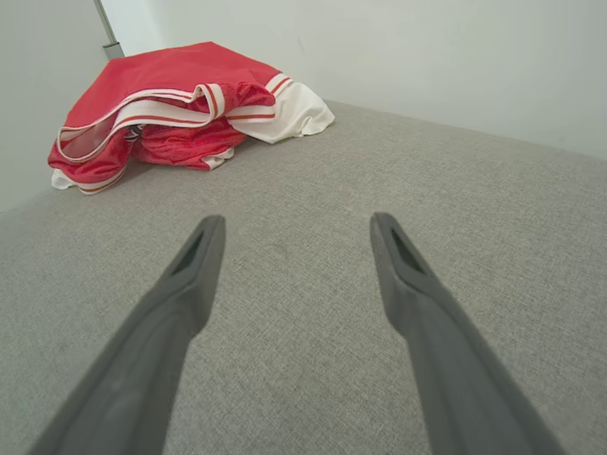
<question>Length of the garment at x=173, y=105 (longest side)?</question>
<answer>26.0 cm</answer>
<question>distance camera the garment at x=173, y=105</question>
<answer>34.8 cm</answer>
